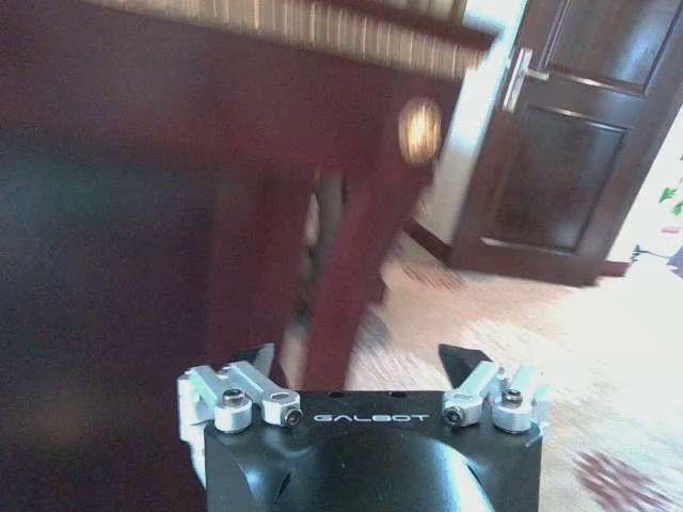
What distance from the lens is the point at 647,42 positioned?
159.7 cm
